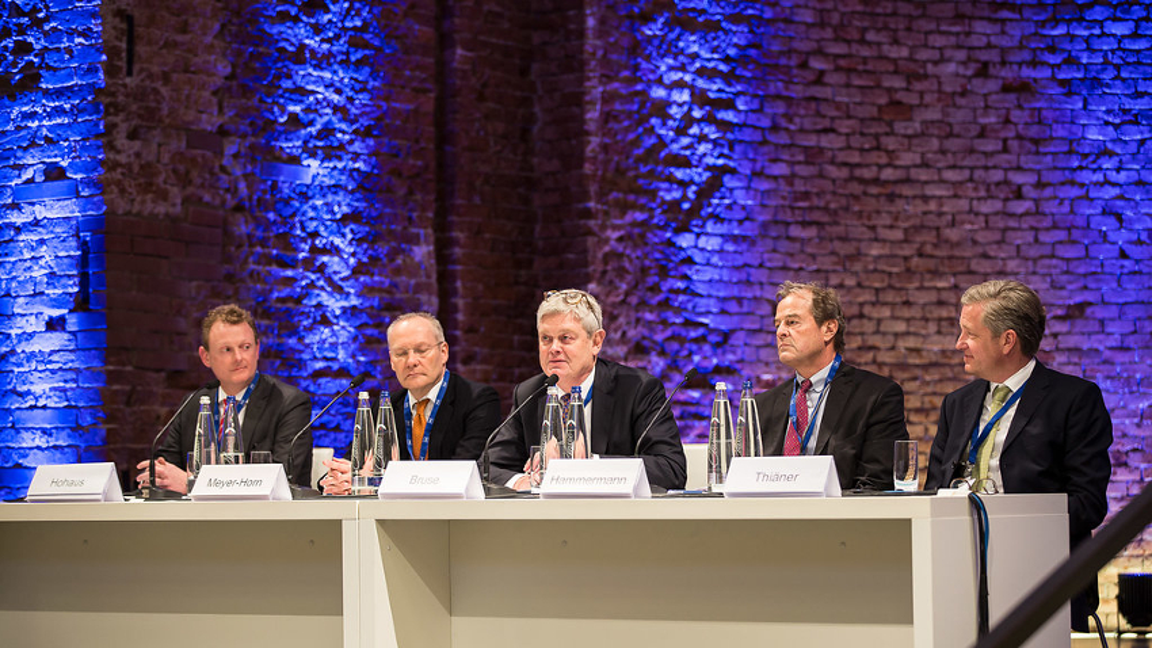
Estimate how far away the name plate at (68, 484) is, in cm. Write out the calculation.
Edge pixels: (28, 487), (120, 486)
Actual span parallel to the image plane ≈ 20.9 cm
Span in the image = sqrt((120 - 28)^2 + (487 - 486)^2) = 92 px
Focal length ≈ 2640 px
Depth = focal length * actual span / span in the image = 2640 * 20.9 / 92 = 599.7 cm
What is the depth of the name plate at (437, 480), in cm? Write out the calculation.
Edge pixels: (377, 490), (484, 490)
Actual span parallel to the image plane ≈ 21.1 cm
Span in the image = 484 - 377 = 107 px
Depth = focal length * actual span / span in the image = 2640 * 21.1 / 107 = 520.6 cm
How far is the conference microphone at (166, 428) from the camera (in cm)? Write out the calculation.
Edge pixels: (195, 390), (147, 499)
Actual span parallel to the image plane ≈ 28.4 cm
Span in the image = sqrt((195 - 147)^2 + (499 - 390)^2) = 119 px
Depth = focal length * actual span / span in the image = 2640 * 28.4 / 119 = 630.1 cm
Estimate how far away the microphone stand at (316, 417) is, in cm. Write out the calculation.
Edge pixels: (367, 372), (288, 465)
Actual span parallel to the image plane ≈ 27.2 cm
Span in the image = sqrt((367 - 288)^2 + (465 - 372)^2) = 122 px
Depth = focal length * actual span / span in the image = 2640 * 27.2 / 122 = 588.6 cm
